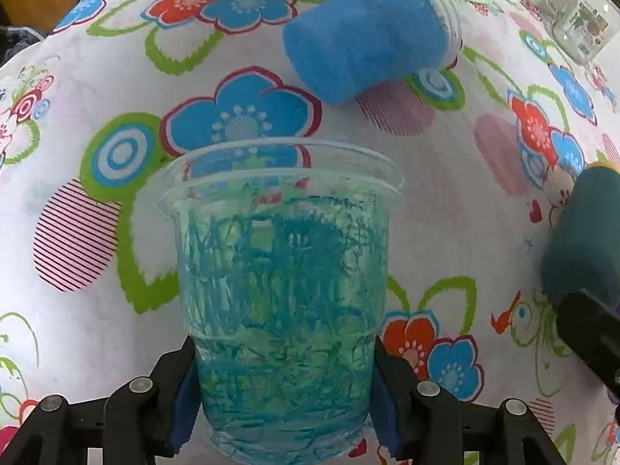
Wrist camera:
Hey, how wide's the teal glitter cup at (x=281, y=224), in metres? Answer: 0.056
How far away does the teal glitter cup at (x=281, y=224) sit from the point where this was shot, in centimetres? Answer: 7.2
